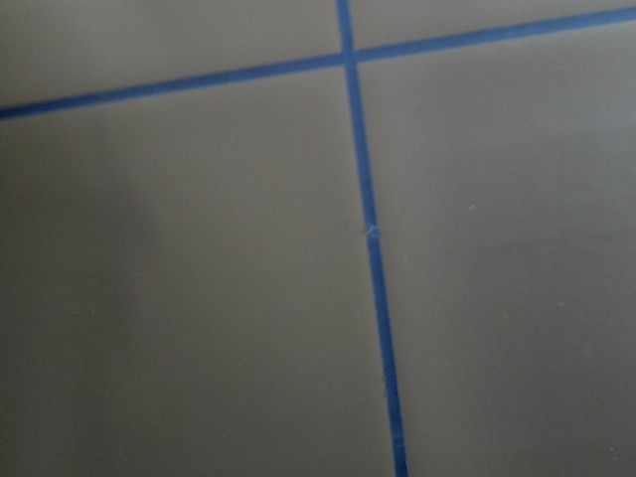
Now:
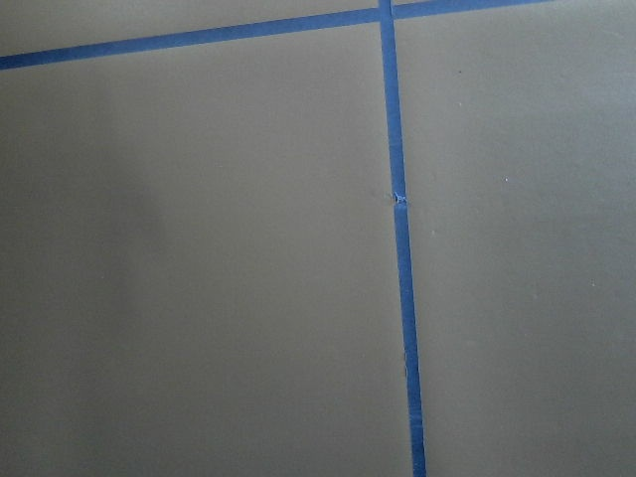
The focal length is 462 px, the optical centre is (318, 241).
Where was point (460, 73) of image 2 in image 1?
[422, 109]
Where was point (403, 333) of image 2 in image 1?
[382, 356]
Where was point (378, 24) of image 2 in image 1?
[342, 68]
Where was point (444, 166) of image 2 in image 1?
[412, 197]
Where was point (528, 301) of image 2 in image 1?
[498, 322]
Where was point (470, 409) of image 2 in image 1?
[449, 428]
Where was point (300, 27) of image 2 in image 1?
[272, 73]
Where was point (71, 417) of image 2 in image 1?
[71, 447]
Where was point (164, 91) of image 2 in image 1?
[148, 137]
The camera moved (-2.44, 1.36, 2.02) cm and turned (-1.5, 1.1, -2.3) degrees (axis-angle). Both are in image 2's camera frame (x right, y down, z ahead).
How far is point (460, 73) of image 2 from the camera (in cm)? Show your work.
Match in image 1: (422, 109)
Lens distortion: small
Without the rotation = (422, 109) rotated by (1.5, -1.1, 2.3) degrees = (419, 101)
Disparity in x = 419 - 460 = -41 px
Pixels from centre = 419 - 318 = 101 px
Depth = (focal length × move right - pixels from centre × move ahead) / disparity = (462 × (-2.44) - 101 × 2.02) / (-41) = (-1127.28 - 204.02) / (-41) = -1331.3 / (-41) = 32.5 cm
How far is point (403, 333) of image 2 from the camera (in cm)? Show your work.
Match in image 1: (382, 356)
Lens distortion: small
Without the rotation = (382, 356) rotated by (1.5, -1.1, 2.3) degrees = (368, 345)
Disparity in x = 368 - 403 = -35 px
Pixels from centre = 368 - 318 = 50 px
Depth = (focal length × move right - pixels from centre × move ahead) / disparity = (462 × (-2.44) - 50 × 2.02) / (-35) = (-1127.28 - 101) / (-35) = -1228.28 / (-35) = 35.1 cm
